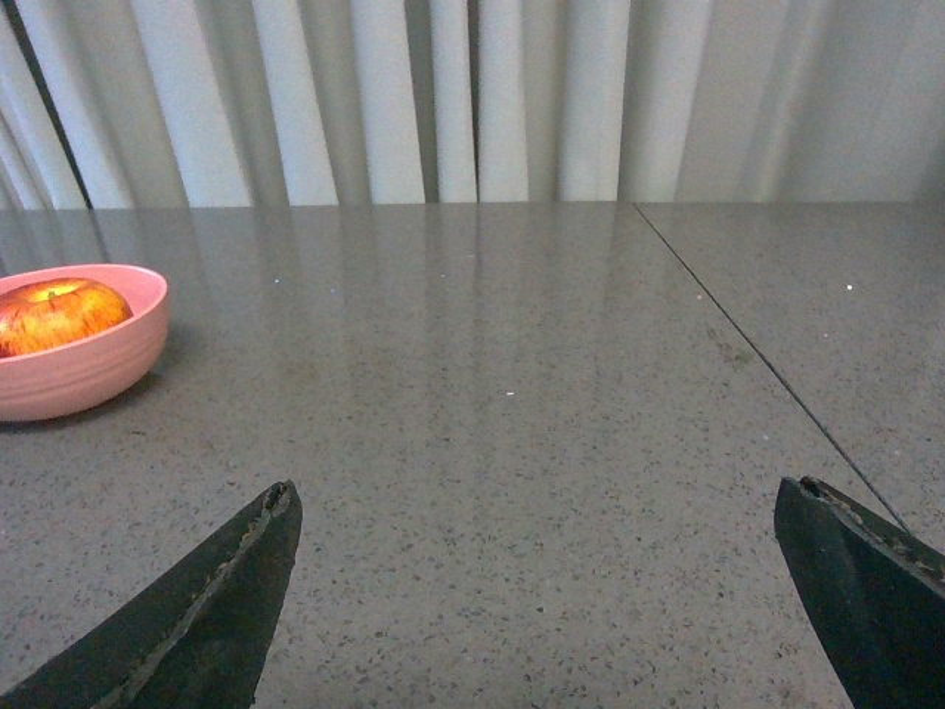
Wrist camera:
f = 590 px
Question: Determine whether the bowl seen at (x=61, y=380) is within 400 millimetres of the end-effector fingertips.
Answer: yes

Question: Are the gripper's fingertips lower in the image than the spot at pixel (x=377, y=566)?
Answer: no

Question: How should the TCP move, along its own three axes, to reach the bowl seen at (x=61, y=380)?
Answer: left: 213 millimetres / down: 83 millimetres / forward: 170 millimetres

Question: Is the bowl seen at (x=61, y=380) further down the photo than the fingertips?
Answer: no

